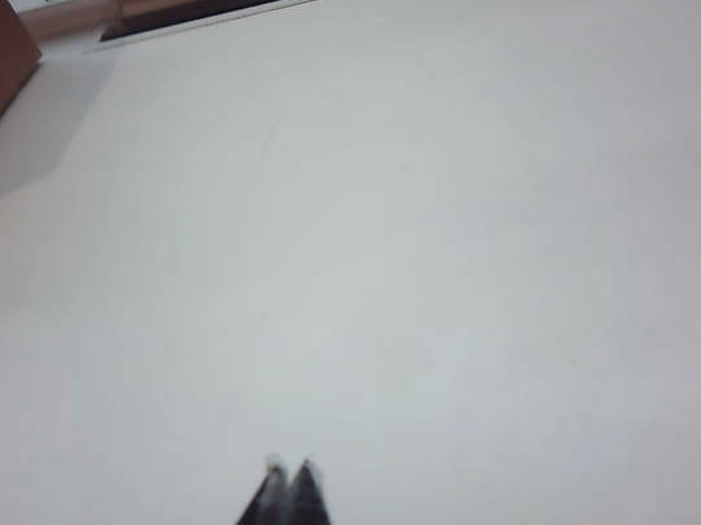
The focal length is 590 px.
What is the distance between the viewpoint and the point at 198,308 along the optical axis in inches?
10.59

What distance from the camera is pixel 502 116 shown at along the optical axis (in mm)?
328

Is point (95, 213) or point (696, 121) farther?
point (95, 213)

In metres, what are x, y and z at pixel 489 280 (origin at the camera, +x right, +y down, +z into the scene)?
(0.058, 0.007, 0.248)

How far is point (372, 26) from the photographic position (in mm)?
443

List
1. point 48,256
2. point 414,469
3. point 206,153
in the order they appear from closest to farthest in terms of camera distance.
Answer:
point 414,469 < point 48,256 < point 206,153

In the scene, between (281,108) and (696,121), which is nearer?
(696,121)

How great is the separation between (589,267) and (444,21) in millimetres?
256

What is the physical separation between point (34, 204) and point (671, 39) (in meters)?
0.39

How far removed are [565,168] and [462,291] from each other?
9.2cm

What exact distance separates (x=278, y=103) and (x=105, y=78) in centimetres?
17.4

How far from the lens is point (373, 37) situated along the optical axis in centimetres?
43.0

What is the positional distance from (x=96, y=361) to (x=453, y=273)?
15.9cm

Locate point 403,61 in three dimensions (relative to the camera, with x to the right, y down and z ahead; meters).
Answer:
(0.036, -0.135, 0.394)

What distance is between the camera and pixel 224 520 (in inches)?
7.82

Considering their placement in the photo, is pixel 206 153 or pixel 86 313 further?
pixel 206 153

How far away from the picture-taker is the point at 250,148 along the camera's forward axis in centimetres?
35.6

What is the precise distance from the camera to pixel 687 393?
7.82 inches

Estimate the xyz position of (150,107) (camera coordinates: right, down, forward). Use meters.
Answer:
(-0.143, -0.111, 0.420)

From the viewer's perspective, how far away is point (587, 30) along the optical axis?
0.38 meters

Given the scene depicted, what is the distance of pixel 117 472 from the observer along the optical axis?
0.716ft

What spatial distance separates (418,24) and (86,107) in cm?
25.4

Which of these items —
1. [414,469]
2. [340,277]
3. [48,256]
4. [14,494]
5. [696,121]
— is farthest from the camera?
[48,256]
